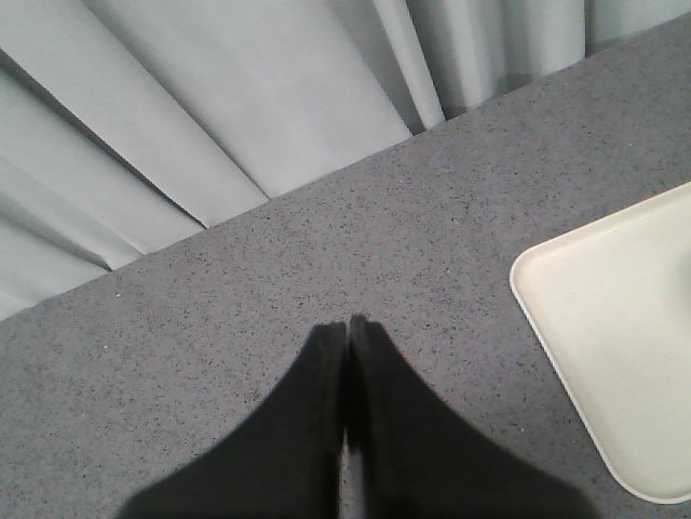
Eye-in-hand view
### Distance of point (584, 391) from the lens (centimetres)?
41.6

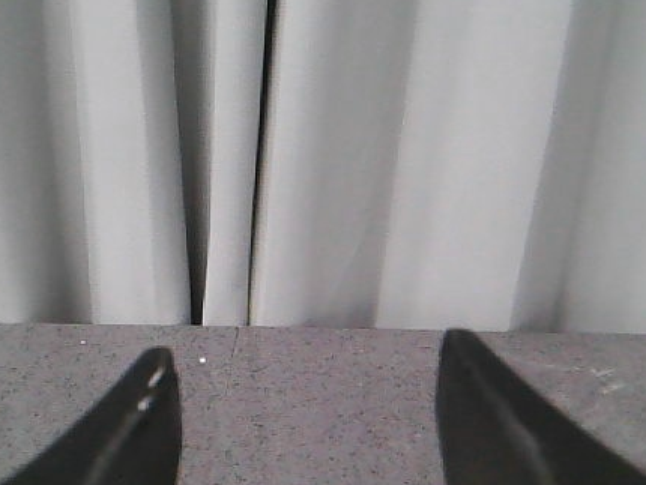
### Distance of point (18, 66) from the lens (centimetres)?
58.2

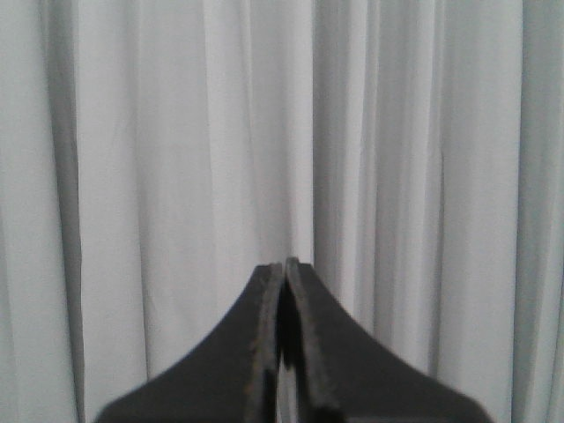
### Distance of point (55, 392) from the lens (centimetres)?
59.2

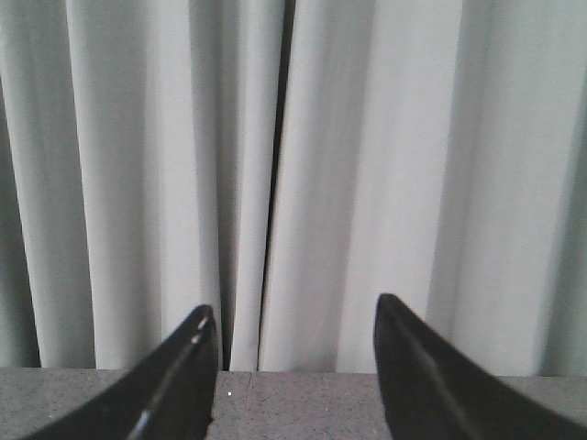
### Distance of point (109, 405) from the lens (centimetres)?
7.0

